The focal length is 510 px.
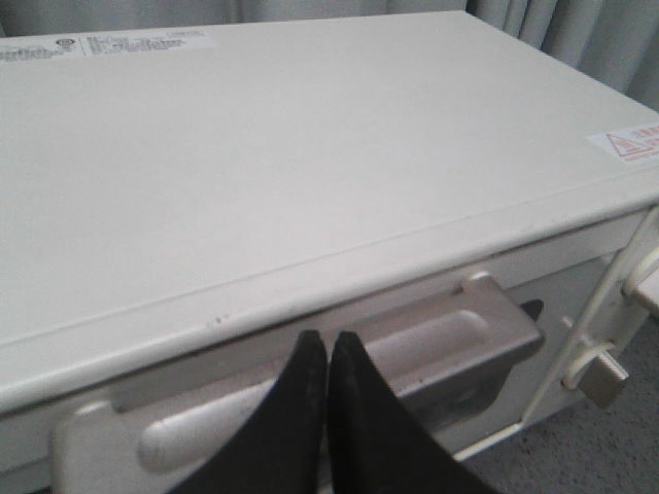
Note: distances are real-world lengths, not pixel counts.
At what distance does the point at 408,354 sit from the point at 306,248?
0.041m

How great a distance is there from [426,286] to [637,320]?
7.06 inches

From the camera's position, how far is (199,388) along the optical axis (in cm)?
12.5

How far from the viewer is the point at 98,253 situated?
0.138 m

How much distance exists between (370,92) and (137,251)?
0.137 metres

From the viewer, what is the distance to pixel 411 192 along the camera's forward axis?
174 mm

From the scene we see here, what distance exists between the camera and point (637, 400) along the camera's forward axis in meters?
0.358

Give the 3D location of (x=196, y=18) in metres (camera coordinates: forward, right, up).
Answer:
(0.405, -0.106, 0.165)

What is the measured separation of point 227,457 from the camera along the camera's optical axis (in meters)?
0.068

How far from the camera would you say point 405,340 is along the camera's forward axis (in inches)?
5.49

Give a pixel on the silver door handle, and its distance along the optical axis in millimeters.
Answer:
(453, 341), 141 millimeters

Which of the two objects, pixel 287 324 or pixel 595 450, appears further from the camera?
pixel 595 450

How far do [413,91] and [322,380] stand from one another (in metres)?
0.180

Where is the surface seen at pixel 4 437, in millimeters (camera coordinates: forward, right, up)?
(113, -72, -47)

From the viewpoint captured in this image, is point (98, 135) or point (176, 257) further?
point (98, 135)

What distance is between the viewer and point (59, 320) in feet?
0.395

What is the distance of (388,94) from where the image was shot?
9.24 inches

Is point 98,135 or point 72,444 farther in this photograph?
point 98,135
